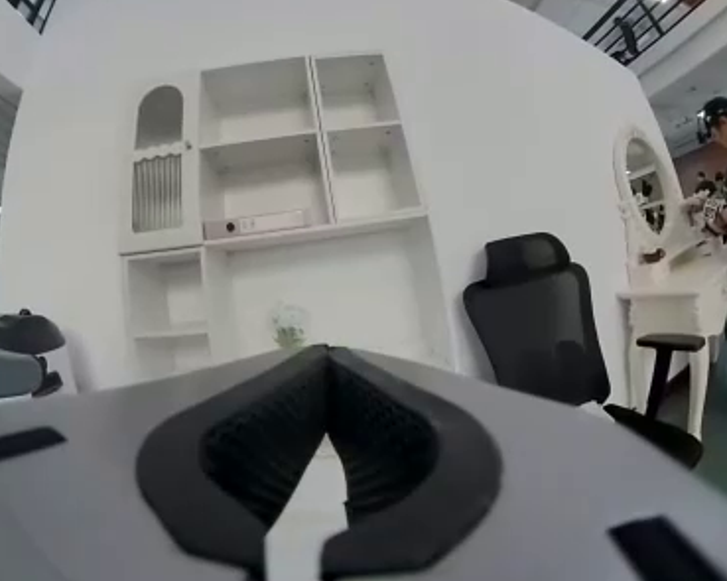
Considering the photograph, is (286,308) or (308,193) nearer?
(286,308)

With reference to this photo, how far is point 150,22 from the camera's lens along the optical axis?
35.29 inches

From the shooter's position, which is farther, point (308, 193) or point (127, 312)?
point (308, 193)

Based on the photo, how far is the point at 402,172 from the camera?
0.972 meters

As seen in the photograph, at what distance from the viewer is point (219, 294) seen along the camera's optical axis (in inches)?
35.94

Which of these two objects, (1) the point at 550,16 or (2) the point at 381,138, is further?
(1) the point at 550,16

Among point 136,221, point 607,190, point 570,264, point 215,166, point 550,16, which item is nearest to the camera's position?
point 136,221

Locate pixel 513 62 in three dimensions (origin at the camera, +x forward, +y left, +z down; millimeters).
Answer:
(1192, -843, -1147)

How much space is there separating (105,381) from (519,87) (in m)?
2.338

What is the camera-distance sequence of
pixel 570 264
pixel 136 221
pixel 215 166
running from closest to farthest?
pixel 136 221, pixel 215 166, pixel 570 264

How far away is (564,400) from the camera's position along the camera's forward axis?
1.024m

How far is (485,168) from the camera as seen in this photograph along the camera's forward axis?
116.8cm

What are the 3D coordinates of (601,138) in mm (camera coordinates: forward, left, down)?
(1287, -1364, -744)

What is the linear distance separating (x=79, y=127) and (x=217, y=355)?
1.289m

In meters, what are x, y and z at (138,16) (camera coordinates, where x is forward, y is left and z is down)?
(0.880, 1.224, -1.395)

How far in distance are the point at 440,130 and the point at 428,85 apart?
0.241 m

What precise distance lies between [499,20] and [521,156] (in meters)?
0.906

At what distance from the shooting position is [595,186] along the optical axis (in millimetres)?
1275

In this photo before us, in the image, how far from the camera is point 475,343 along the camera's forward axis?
3.784ft

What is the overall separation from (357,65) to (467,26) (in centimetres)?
85.3

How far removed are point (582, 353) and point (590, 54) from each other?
1.843 meters

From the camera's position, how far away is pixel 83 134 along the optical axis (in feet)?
2.967

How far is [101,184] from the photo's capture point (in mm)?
938
